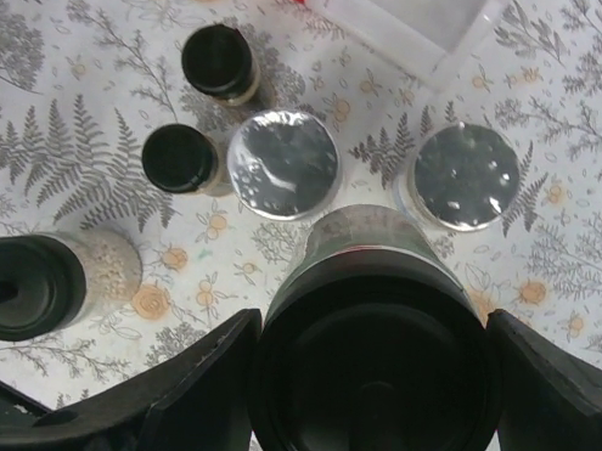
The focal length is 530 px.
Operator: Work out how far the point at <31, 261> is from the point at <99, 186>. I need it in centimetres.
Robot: roughly 12.2 cm
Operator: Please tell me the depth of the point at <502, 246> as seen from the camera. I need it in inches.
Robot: roughly 15.9 in
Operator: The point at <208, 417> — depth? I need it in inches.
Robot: roughly 3.9 in
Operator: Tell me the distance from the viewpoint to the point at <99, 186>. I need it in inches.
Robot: roughly 17.1 in
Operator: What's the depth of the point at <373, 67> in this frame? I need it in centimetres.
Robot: roughly 41.3 cm
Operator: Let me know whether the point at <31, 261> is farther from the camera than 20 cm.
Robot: yes
